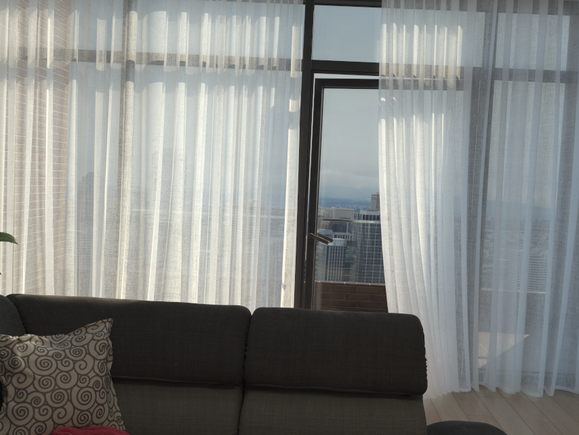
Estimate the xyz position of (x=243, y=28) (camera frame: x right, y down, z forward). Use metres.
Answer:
(-0.29, -1.17, 3.72)

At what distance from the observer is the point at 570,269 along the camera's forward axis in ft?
12.0

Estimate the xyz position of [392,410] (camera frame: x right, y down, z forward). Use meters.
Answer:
(0.35, 0.66, 2.06)

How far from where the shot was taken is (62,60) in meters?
3.76

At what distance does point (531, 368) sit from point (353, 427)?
2.08 metres

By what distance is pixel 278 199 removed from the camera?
373 cm

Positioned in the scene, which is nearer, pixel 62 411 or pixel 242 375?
pixel 62 411

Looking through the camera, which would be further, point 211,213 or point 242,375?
point 211,213

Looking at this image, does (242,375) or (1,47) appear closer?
(242,375)

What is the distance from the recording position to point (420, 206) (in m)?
3.63

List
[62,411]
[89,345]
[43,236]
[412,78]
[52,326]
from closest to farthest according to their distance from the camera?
[62,411], [89,345], [52,326], [412,78], [43,236]

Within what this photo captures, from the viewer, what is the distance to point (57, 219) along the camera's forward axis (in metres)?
3.84

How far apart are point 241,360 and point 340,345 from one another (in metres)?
0.35

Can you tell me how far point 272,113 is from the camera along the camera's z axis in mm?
3829

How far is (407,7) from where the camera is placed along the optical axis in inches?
142

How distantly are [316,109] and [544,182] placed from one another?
61.2 inches

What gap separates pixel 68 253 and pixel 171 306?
195 cm

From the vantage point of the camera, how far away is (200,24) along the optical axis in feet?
12.2

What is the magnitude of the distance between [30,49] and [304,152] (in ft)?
5.90

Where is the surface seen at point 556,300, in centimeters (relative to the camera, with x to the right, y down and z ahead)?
(166, 52, 369)

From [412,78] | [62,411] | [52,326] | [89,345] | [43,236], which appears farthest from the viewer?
[43,236]

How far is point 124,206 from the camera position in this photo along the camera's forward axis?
3909 millimetres

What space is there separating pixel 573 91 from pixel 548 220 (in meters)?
0.81
